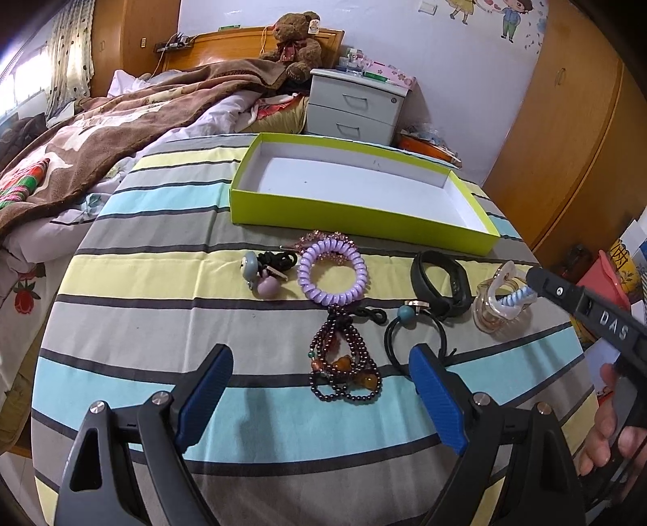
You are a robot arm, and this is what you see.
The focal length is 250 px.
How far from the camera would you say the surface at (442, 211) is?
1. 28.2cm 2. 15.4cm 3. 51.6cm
1
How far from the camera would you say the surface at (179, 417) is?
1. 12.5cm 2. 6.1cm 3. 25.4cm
2
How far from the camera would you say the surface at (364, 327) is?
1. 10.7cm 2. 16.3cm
2
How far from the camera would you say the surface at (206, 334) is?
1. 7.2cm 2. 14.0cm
2
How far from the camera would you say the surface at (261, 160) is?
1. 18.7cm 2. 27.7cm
2
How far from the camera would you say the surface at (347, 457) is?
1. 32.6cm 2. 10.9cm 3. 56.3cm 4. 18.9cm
2
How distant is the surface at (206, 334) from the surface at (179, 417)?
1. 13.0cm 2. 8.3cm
2
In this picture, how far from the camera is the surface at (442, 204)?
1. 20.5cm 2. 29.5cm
2
